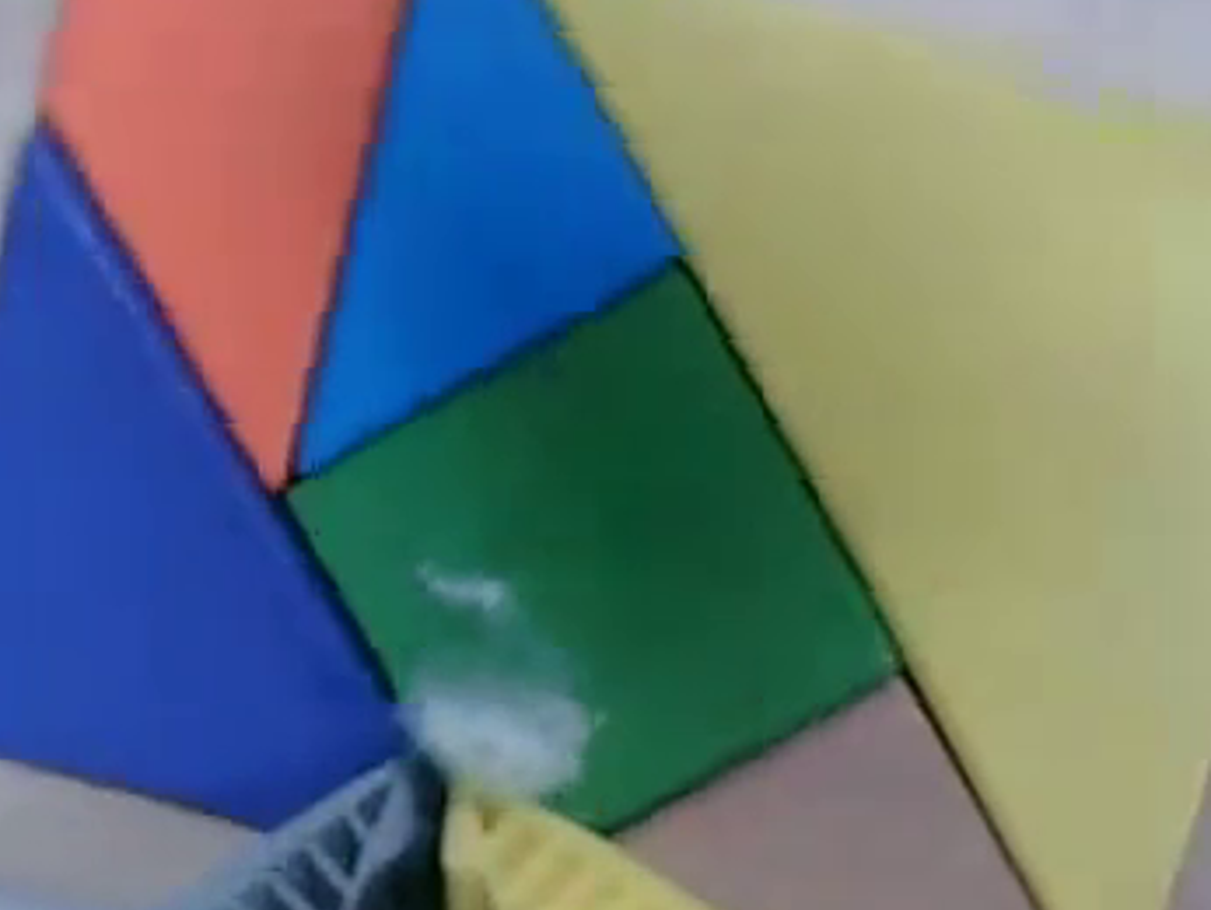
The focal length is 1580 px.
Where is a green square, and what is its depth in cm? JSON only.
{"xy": [596, 533], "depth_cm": 14.4}
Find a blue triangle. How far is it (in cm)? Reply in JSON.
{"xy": [505, 222], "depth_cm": 14.3}
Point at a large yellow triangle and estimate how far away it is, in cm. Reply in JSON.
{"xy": [1034, 323], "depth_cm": 14.1}
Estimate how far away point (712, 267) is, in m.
0.14
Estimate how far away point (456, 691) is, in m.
0.15
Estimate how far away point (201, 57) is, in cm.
14.5
